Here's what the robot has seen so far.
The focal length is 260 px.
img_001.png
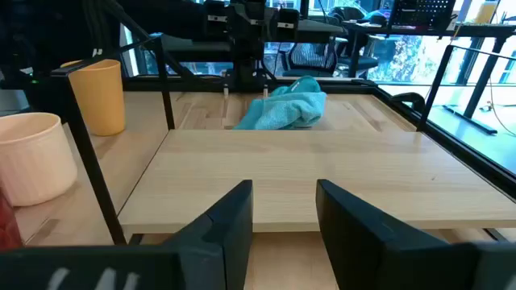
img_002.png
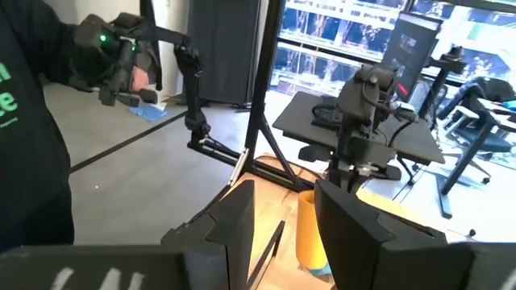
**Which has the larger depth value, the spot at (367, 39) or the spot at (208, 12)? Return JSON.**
{"estimate": "spot at (367, 39)"}

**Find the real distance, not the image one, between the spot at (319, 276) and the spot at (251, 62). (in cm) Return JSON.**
{"estimate_cm": 286.8}

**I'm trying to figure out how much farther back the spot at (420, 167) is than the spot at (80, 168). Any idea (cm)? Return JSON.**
{"estimate_cm": 84.3}

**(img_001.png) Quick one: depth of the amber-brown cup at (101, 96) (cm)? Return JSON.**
{"estimate_cm": 43.0}

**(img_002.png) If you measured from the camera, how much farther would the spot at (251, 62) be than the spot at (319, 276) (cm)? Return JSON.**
{"estimate_cm": 251.8}

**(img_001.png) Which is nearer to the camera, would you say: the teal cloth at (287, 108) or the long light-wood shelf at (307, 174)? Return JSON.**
{"estimate": "long light-wood shelf"}

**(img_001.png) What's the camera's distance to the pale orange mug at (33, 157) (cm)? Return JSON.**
{"estimate_cm": 28.4}

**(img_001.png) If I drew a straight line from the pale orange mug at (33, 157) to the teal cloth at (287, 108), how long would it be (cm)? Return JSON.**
{"estimate_cm": 36.6}

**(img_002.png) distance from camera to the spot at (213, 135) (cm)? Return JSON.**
{"estimate_cm": 294.1}

